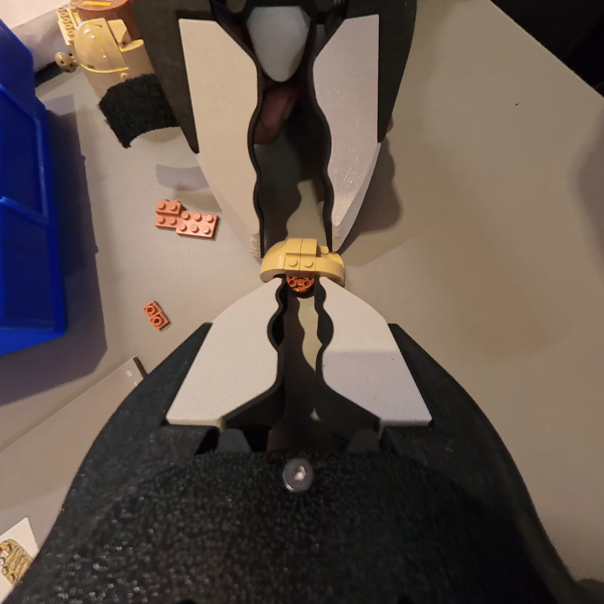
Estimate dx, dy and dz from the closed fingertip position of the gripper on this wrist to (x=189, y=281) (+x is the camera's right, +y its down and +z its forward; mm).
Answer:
(-68, -2, 13)

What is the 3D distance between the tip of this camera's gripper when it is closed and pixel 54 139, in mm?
220

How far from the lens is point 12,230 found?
12.1cm

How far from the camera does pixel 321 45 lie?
9.7 centimetres

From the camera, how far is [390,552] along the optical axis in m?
0.040

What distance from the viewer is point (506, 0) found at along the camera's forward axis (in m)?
0.184

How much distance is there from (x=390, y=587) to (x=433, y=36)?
29.0 cm

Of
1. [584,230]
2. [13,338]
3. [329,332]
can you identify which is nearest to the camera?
[329,332]

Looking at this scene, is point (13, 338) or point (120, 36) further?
point (120, 36)

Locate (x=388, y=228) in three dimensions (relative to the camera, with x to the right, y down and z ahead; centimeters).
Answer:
(5.3, -4.5, 15.4)

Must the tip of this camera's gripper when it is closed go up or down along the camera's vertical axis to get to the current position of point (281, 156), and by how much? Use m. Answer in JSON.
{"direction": "up", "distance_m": 0.088}

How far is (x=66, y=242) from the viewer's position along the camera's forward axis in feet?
0.552

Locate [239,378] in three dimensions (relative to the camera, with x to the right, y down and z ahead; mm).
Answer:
(-18, 22, 73)

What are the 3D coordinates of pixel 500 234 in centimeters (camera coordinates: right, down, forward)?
(11.6, -3.9, 14.8)

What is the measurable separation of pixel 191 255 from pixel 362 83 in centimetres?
12.5

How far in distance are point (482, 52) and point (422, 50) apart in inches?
1.62

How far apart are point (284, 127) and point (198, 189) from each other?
0.075 metres

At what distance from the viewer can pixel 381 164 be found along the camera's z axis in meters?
0.165

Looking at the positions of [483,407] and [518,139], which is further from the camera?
[518,139]

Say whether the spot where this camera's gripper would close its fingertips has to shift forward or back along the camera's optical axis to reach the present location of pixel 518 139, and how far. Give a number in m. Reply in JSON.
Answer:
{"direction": "forward", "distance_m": 0.018}

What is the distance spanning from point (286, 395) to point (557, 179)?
0.674 feet

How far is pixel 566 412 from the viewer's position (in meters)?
0.125

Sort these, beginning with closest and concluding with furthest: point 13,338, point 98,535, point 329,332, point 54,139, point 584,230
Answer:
point 98,535 < point 329,332 < point 13,338 < point 584,230 < point 54,139

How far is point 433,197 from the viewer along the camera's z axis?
0.157 m

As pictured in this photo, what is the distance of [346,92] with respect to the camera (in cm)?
10.4

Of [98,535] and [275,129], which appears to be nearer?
[98,535]
